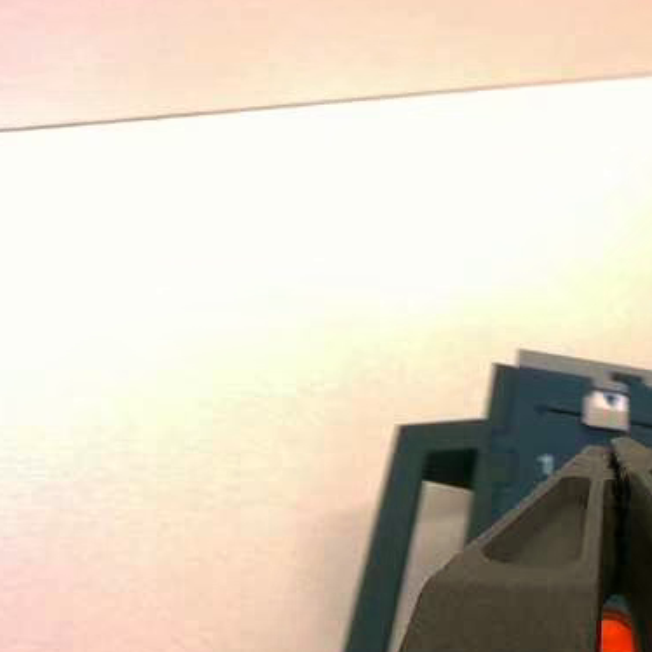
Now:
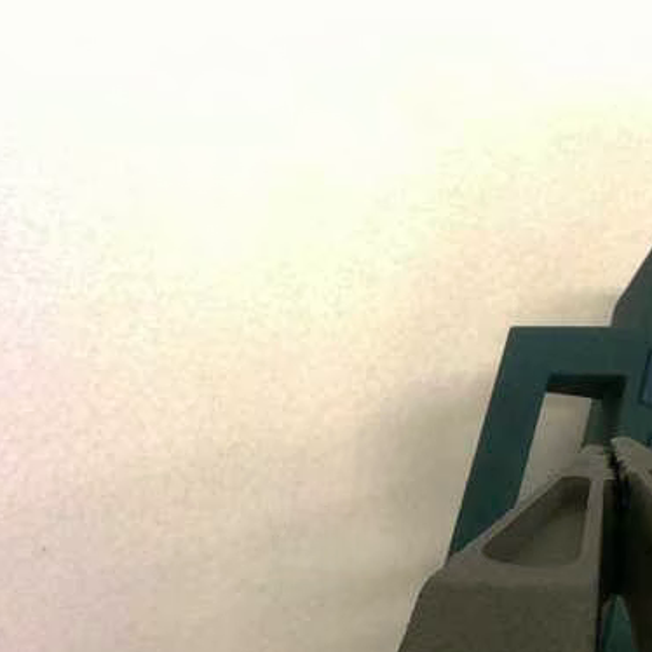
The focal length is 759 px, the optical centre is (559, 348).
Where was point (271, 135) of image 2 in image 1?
[219, 351]
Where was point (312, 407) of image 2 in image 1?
[254, 537]
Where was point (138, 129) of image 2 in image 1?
[118, 355]
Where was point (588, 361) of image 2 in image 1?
[452, 442]
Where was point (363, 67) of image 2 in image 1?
[287, 301]
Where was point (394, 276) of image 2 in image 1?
[315, 437]
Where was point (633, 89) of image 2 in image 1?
[483, 300]
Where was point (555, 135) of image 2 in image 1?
[429, 333]
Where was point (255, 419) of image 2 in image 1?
[208, 550]
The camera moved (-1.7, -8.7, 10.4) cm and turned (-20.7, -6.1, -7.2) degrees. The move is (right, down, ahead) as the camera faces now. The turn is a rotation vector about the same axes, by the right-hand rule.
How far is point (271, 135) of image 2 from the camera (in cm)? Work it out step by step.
Same point in image 1: (219, 351)
Lens distortion: small
Without the rotation = (219, 351) rotated by (20.7, 6.1, 7.2) degrees = (311, 30)
Shift in y = 30 - 135 = -105 px
Pixels from centre = 30 - 348 = -318 px
Depth = (focal length * move down - pixels from centre * move ahead) / shift = (759 * (-8.7) - (-318) * 10.4) / (-105) = (-6603.3 - (-3307.2)) / (-105) = -3296.1 / (-105) = 31.4 cm
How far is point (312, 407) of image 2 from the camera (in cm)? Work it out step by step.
Same point in image 1: (254, 537)
Lens distortion: small
Without the rotation = (254, 537) rotated by (20.7, 6.1, 7.2) degrees = (345, 225)
Shift in y = 225 - 407 = -182 px
Pixels from centre = 225 - 348 = -123 px
Depth = (focal length * move down - pixels from centre * move ahead) / shift = (759 * (-8.7) - (-123) * 10.4) / (-182) = (-6603.3 - (-1279.2)) / (-182) = -5324.1 / (-182) = 29.3 cm
